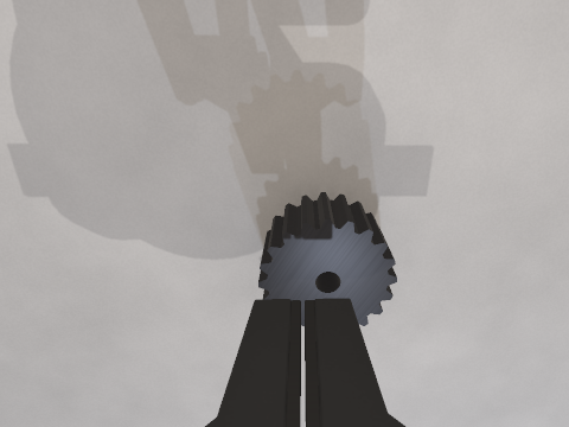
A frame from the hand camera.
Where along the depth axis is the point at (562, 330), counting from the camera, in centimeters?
14.0cm.
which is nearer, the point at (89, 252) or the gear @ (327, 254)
The gear @ (327, 254).
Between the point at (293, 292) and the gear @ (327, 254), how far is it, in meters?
0.017m.
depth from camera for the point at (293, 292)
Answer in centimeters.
11.1cm.
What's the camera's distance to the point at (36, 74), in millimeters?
111mm.
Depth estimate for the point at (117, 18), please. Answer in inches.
4.1in.
